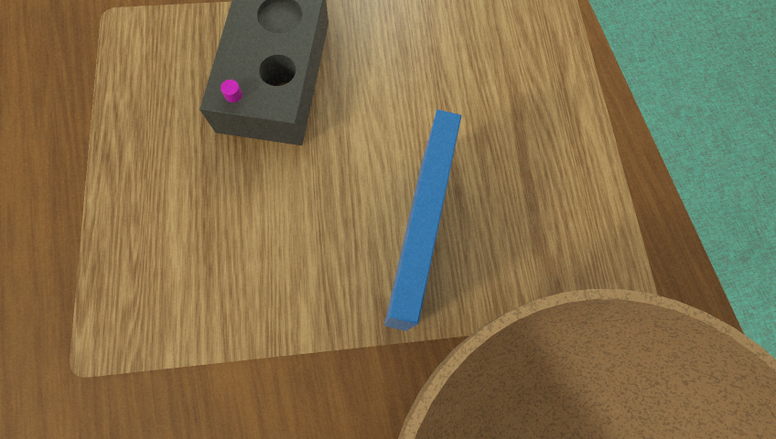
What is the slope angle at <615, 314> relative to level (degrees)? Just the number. 78
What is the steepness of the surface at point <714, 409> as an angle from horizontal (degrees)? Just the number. 64
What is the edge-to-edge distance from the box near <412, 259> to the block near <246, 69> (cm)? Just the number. 8.5
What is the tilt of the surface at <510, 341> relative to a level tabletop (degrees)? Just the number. 57
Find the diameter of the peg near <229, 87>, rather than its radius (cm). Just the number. 1.1
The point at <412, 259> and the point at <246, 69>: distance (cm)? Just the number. 17.4
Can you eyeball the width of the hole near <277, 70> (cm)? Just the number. 2.4
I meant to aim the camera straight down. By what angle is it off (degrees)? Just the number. 17
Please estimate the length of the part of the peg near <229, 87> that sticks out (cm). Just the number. 0.9
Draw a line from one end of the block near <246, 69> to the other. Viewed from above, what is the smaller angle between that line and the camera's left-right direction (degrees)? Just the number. 82
